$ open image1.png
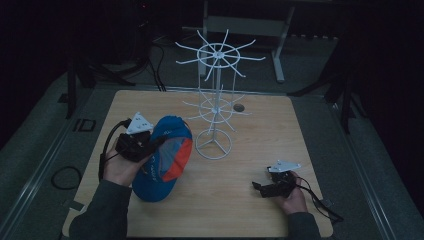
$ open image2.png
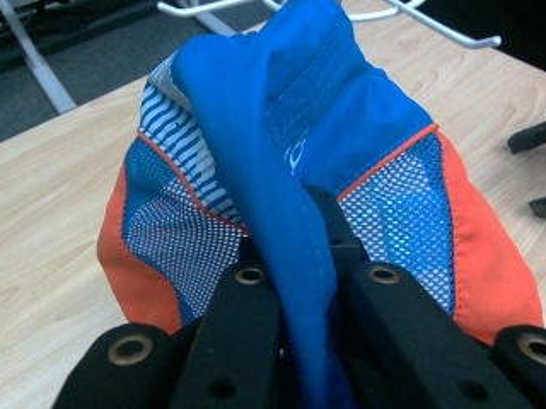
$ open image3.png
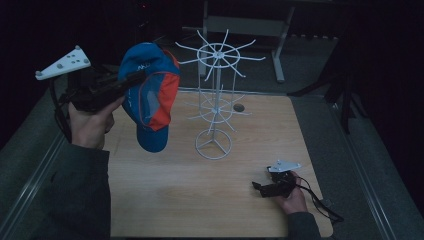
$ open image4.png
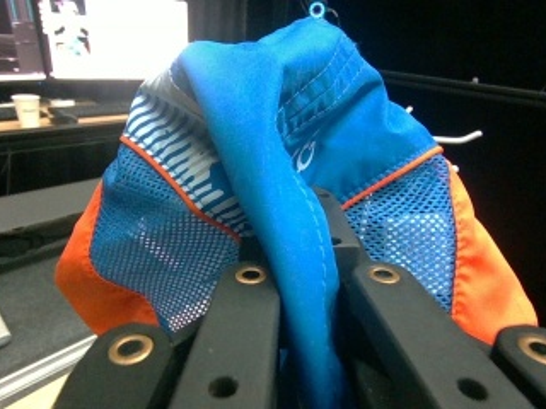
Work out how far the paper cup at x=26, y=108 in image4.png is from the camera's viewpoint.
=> 107.9 cm
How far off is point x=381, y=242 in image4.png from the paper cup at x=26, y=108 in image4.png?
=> 127.3 cm
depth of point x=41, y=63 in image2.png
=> 147.0 cm
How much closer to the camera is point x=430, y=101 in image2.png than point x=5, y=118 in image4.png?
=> 68.9 cm
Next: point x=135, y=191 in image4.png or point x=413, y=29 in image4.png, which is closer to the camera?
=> point x=135, y=191 in image4.png
